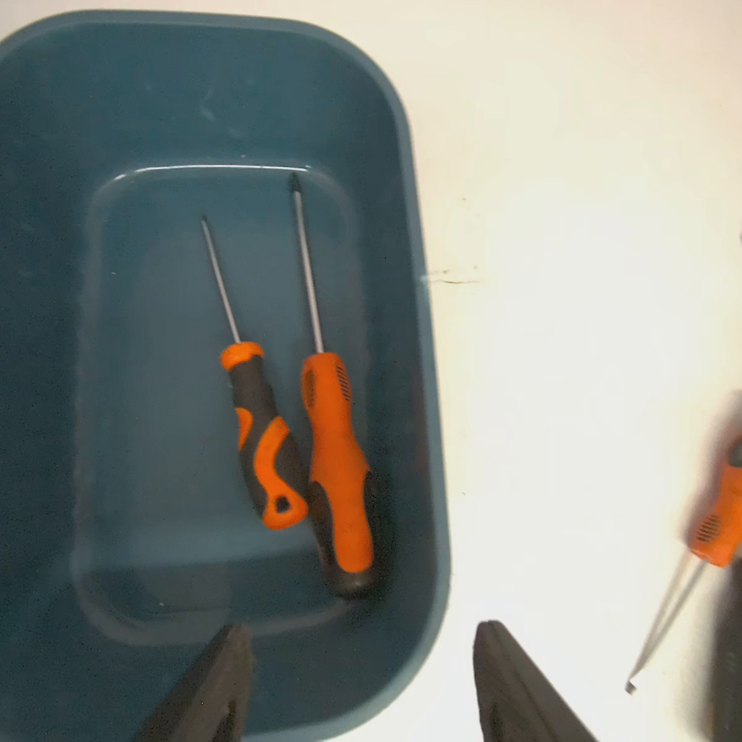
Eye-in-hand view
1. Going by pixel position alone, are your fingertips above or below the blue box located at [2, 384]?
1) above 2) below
2
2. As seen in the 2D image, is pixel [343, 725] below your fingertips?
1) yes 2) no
1
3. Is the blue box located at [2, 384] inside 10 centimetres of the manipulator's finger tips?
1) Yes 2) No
2
